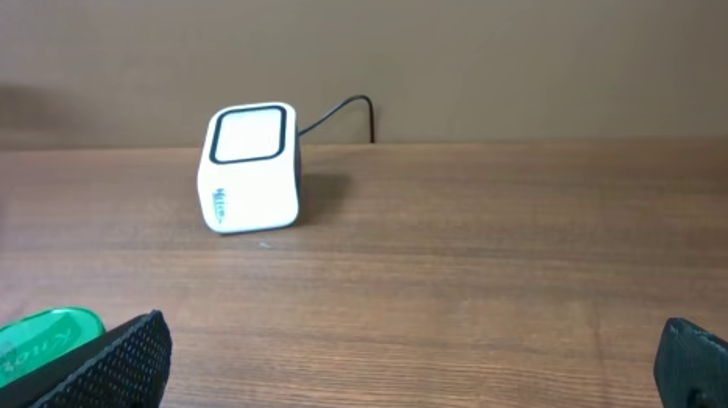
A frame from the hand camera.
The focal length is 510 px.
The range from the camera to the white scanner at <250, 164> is 46.7 centimeters.
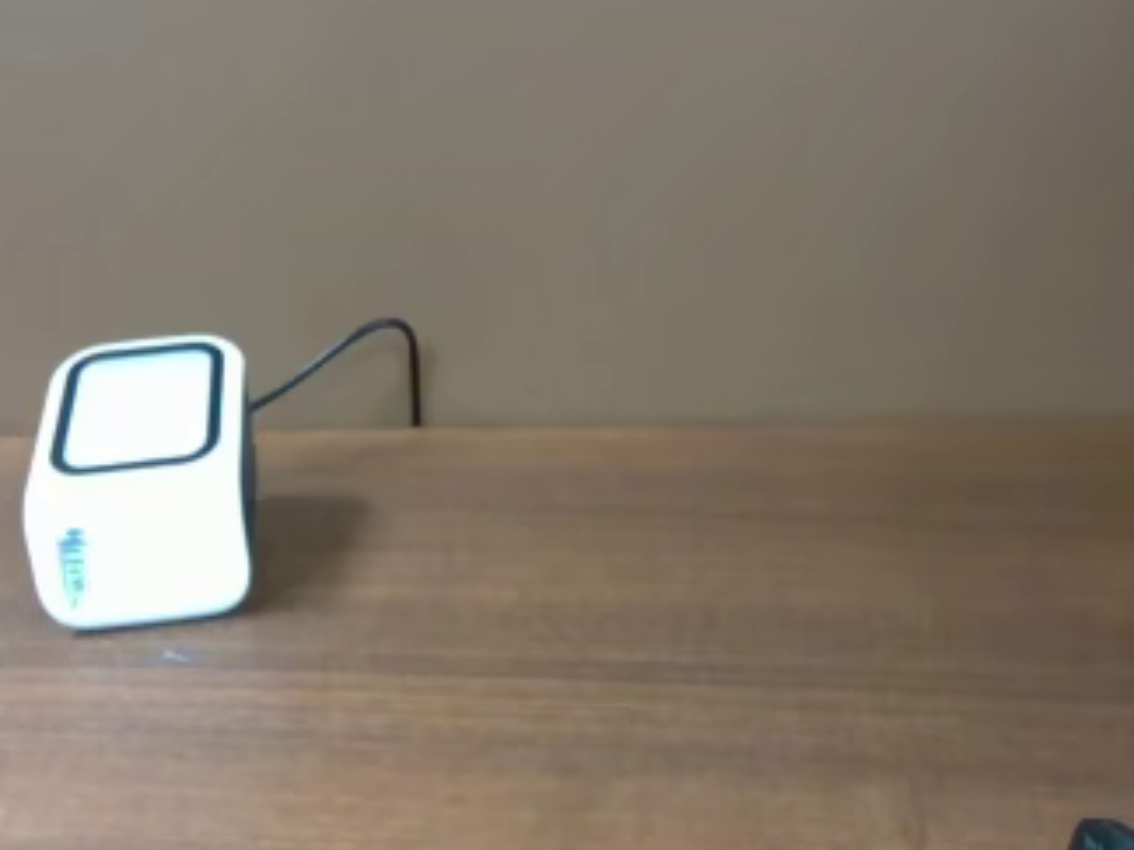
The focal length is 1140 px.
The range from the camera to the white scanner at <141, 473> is 46.7 centimeters.
